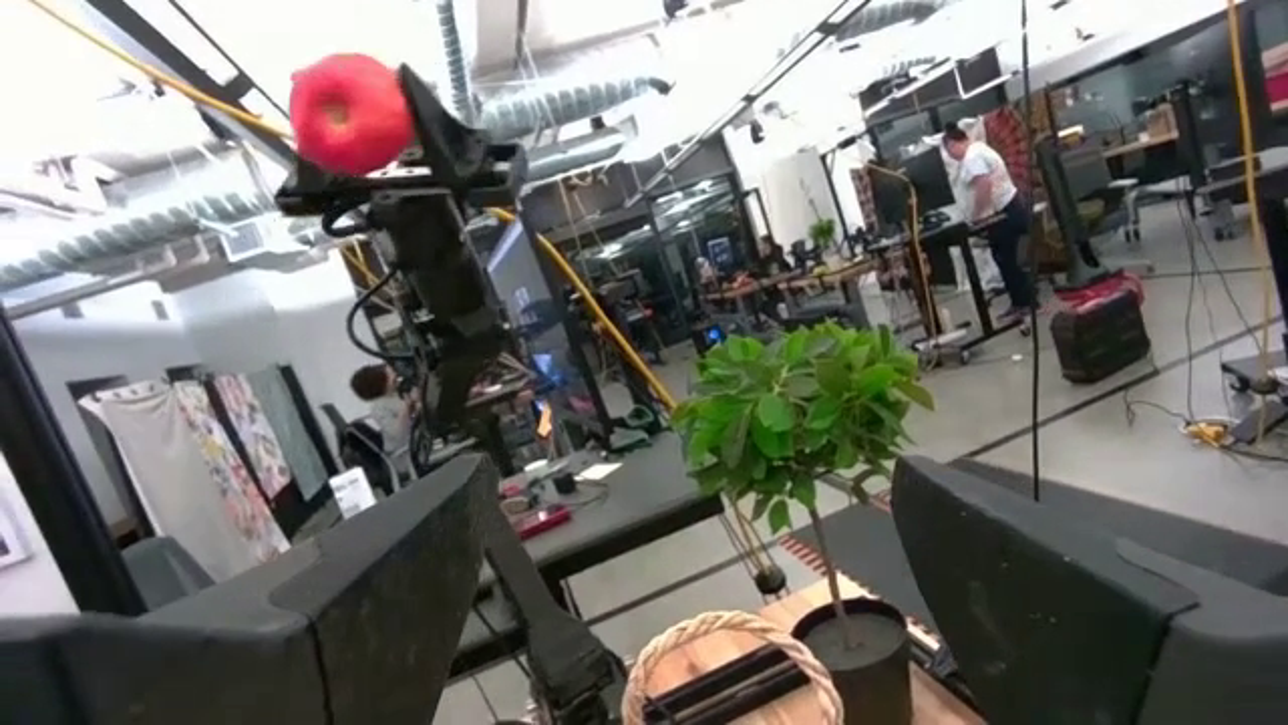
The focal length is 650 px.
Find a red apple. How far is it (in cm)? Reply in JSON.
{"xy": [351, 117], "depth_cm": 41.1}
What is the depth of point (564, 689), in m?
0.704
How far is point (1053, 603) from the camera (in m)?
0.072
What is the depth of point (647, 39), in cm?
493.0
